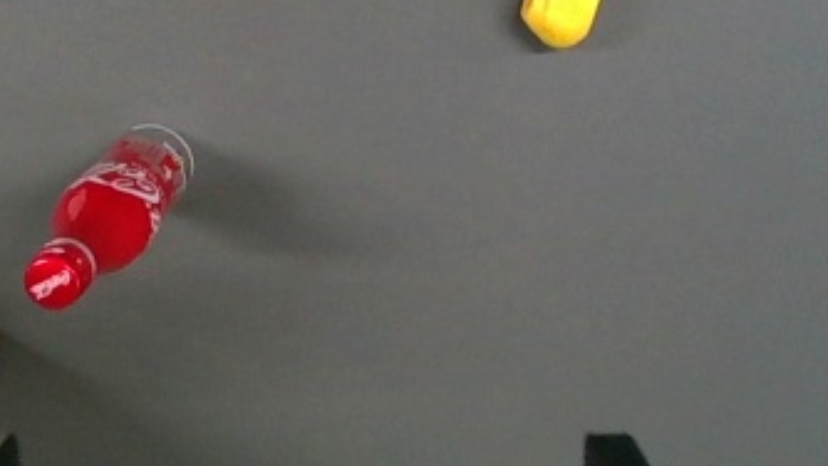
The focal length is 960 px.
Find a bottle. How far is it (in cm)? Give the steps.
Pixel: (110, 211)
Endpoints: (73, 185), (140, 251)
Size in pixels = sqrt((140 - 73)^2 + (251 - 185)^2) = 94 px
Real size: about 5.0 cm
Depth = focal length * real size / size in pixels = 960 * 5.0 / 94 = 51.1 cm
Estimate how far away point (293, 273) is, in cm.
62.5
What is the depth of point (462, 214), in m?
0.61
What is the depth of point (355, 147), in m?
0.60
